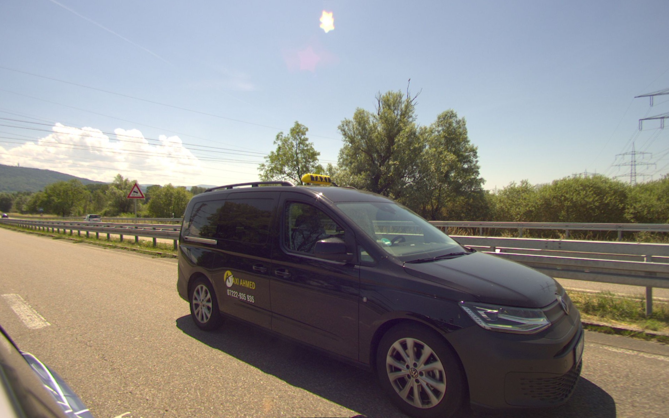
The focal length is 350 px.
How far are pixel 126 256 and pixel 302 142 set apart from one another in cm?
3169

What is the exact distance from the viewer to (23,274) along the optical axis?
898cm

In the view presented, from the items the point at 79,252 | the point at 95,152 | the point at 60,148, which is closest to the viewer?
the point at 79,252

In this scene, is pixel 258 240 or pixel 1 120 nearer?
pixel 258 240

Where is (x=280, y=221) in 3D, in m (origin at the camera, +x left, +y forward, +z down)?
(0.79, 5.63, 0.22)

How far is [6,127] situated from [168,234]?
1409 inches

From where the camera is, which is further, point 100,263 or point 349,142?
point 349,142

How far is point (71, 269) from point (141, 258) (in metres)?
2.43

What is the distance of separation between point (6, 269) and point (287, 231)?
9249 millimetres

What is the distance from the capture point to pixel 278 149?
39959 mm

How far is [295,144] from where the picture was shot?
40914mm

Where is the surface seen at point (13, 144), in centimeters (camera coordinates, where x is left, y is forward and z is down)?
(3393, 3731, -664)

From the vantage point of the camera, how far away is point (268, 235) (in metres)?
5.76

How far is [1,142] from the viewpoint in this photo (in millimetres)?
36552

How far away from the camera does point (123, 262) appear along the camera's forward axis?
1096 centimetres

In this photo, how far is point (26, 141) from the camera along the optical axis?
3586 cm

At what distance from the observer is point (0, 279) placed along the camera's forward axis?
8.19m

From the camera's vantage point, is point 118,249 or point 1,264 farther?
point 118,249

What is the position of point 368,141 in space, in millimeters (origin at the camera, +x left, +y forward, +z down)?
(-3737, 33551, -6253)

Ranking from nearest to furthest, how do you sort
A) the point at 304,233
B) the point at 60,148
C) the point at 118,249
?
the point at 304,233, the point at 118,249, the point at 60,148

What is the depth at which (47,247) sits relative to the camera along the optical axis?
1655cm

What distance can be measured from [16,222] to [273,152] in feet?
105

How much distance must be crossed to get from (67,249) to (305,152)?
3030cm
